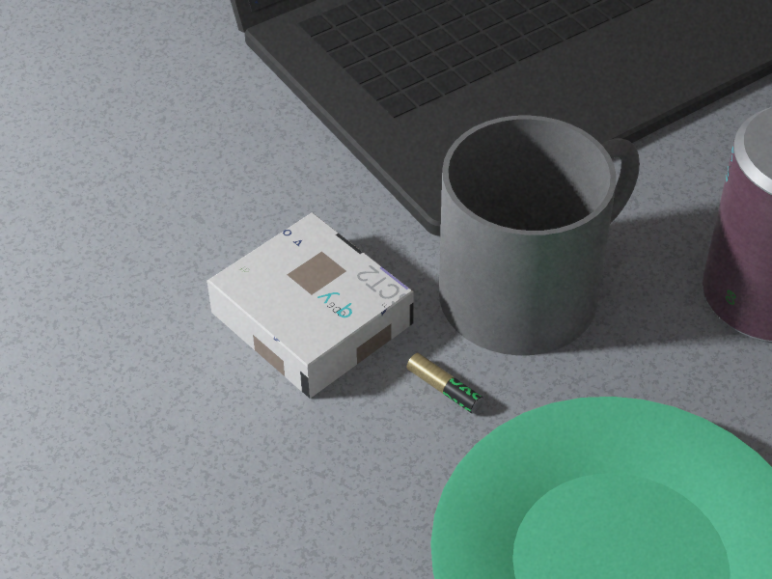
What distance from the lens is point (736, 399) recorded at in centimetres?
74.6

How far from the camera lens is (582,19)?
3.075 feet

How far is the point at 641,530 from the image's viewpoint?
68.9cm

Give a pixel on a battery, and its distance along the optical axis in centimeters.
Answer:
(445,383), 74.2 centimeters

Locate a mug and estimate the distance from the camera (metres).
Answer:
[521,268], 0.717 metres

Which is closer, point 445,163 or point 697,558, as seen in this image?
point 697,558

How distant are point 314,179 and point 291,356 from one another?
15.7 centimetres

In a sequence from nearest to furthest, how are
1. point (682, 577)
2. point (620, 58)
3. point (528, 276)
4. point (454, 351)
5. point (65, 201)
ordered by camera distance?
point (682, 577) → point (528, 276) → point (454, 351) → point (65, 201) → point (620, 58)

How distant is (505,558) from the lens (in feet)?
2.224

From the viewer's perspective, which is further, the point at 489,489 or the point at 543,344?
the point at 543,344

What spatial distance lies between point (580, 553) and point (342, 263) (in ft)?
0.665

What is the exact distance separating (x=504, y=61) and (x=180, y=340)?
11.22 inches

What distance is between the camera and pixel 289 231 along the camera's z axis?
0.791 m

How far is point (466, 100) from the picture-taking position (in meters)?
0.886

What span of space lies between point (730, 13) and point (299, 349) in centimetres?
40.0

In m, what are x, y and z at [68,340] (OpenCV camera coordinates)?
(-0.171, 0.027, 0.777)

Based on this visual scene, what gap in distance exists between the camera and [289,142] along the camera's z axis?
0.880 metres

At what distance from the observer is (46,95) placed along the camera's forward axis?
0.912m

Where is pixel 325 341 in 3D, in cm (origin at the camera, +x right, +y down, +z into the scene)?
(-3.1, 2.6, 73.9)
